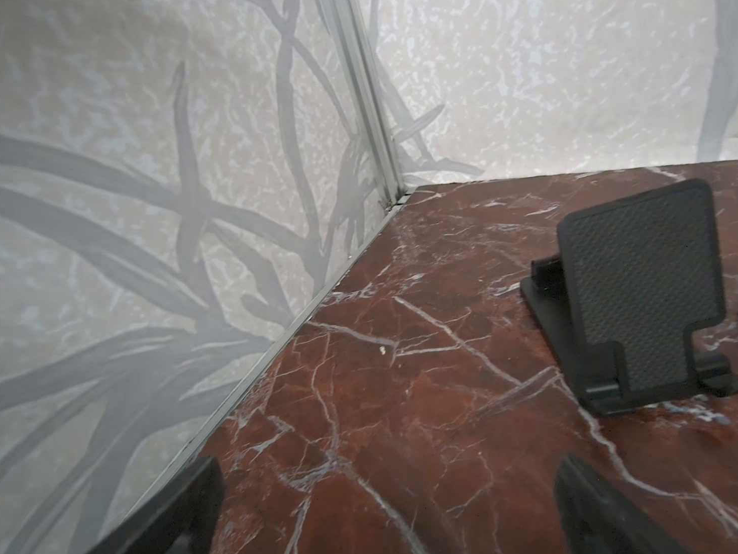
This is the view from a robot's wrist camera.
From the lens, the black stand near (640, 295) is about 0.156 meters away.
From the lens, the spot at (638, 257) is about 0.153 meters away.
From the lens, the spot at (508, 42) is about 0.386 meters away.
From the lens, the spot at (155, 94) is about 0.302 meters away.
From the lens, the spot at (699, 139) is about 0.340 meters away.
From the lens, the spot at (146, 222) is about 0.302 meters away.
